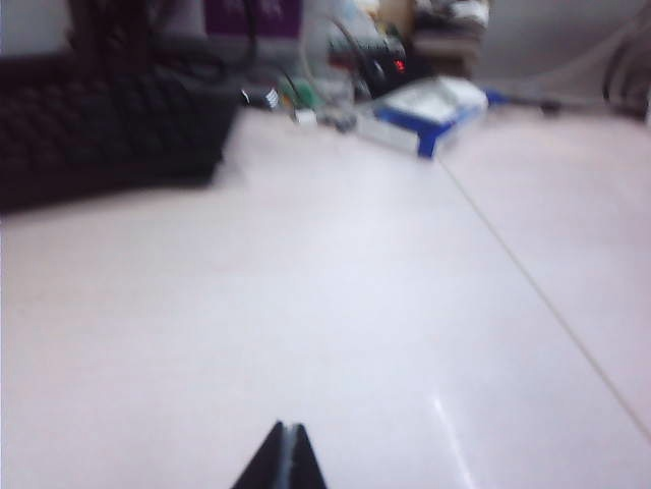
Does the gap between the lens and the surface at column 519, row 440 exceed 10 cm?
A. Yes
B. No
A
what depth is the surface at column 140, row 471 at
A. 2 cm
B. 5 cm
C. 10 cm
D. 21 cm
D
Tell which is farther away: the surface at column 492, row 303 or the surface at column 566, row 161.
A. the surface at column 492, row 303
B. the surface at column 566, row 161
B
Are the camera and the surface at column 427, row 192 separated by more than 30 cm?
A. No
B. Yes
B
